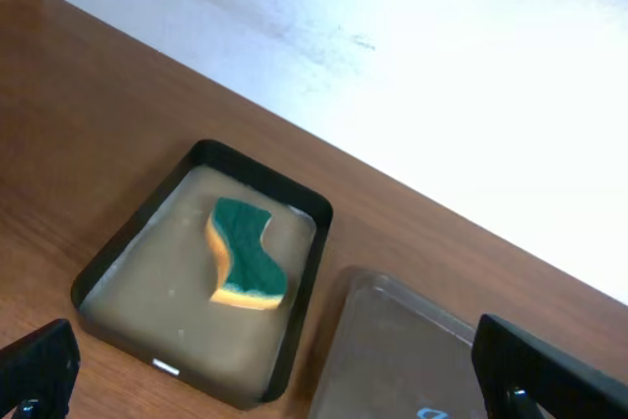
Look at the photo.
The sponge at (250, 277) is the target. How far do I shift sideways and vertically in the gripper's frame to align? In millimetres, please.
27 mm to the left, then 169 mm down.
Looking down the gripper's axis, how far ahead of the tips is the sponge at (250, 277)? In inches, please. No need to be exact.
About 10 in.
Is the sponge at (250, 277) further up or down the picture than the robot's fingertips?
Up.
